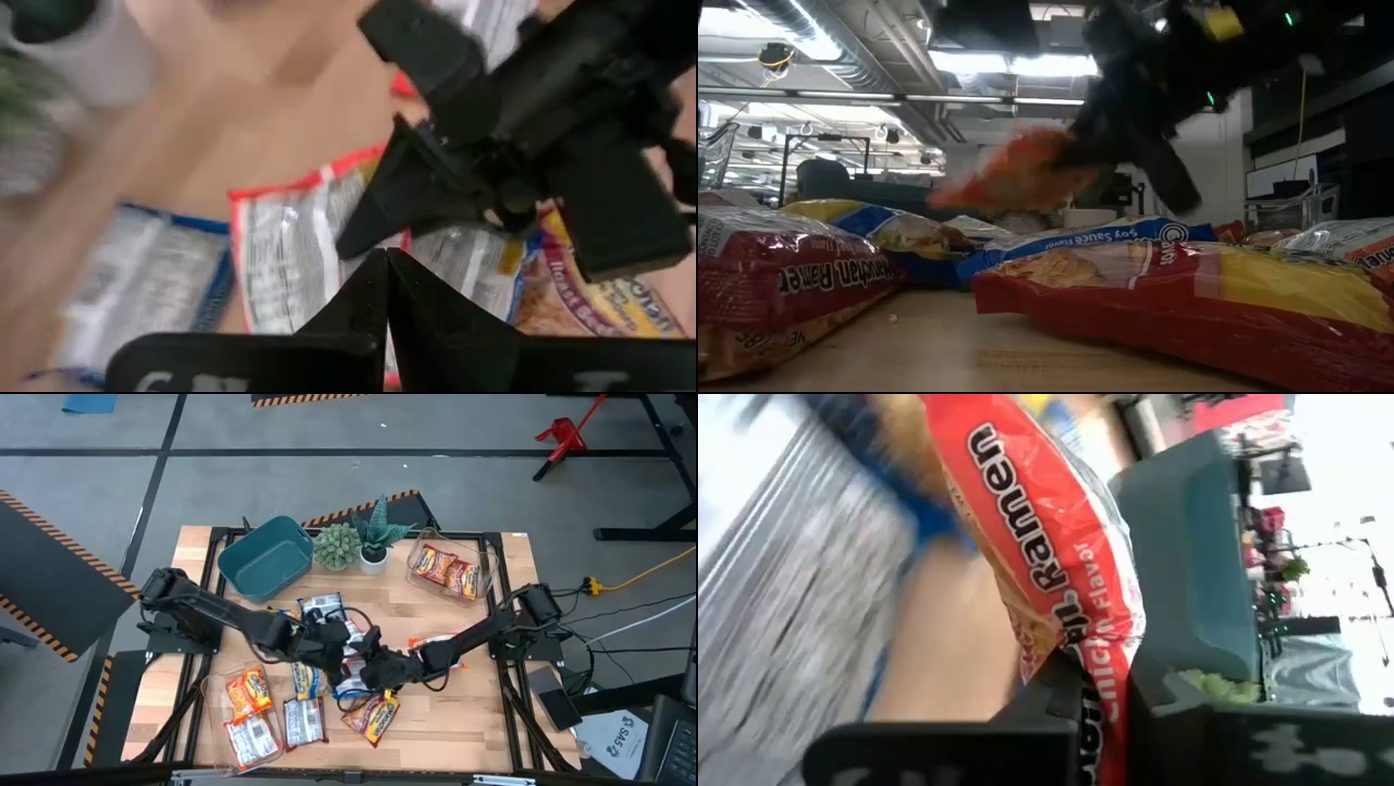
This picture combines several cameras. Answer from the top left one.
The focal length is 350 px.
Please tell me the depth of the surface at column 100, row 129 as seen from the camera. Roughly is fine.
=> Depth: 34 cm.
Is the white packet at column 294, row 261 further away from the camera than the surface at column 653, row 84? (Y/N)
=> Y
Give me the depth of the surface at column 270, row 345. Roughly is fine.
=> Depth: 4 cm.
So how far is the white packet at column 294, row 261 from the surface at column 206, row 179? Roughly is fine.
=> Estimated: 13 cm.
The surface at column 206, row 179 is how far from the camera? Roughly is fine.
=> Close to 32 cm.
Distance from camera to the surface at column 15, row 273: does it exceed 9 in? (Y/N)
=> Y
